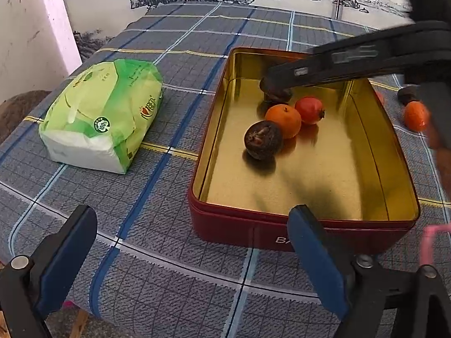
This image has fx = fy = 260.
Q1. If the camera had to dodge the small red fruit seen at <309, 107>, which way should it dodge, right or left?
A1. left

Q2. Is the strip of image to the left of the gold tin tray seen at <346, 168> wider than the strip to its right?
A2. yes

Q3. From the middle of the image, which direction, left or right, should a sideways sweep go so that it reaches the border having never met the gold tin tray seen at <346, 168>?
A3. left

